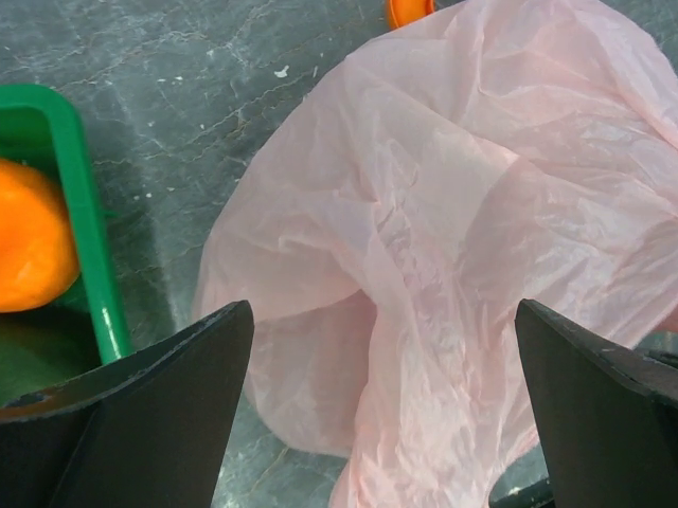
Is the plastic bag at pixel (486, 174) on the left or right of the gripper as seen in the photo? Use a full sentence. In the photo, the plastic bag at pixel (486, 174) is found to the right of the gripper.
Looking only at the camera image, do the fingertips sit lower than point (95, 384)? No.
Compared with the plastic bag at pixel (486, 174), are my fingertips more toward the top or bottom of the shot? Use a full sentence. The fingertips are nearer the bottom of the shot than the plastic bag at pixel (486, 174).
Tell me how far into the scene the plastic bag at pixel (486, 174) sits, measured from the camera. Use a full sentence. The camera sees the plastic bag at pixel (486, 174) at a depth of 23cm.
